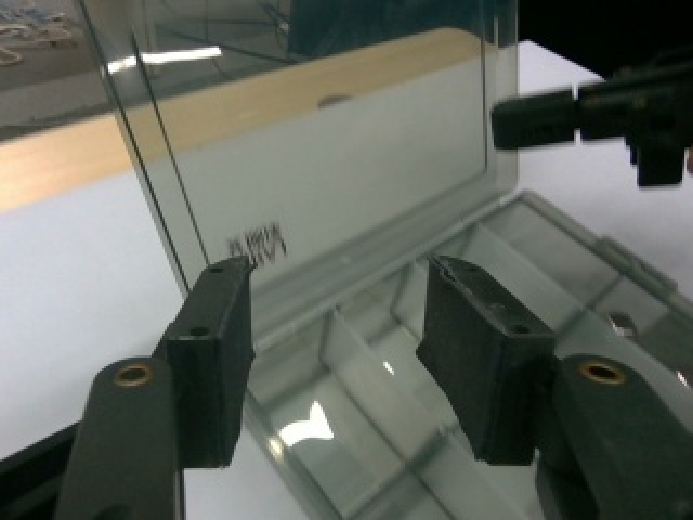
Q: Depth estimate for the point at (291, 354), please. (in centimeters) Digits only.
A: 20.8
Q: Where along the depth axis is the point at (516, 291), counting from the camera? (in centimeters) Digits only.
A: 24.1
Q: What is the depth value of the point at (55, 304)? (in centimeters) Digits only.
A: 21.8
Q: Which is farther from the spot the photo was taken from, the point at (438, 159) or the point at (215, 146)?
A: point at (438, 159)
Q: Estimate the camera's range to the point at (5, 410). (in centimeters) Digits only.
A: 18.2
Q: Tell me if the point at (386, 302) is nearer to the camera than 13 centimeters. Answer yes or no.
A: No.
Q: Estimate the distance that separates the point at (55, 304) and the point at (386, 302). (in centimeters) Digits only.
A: 16.4
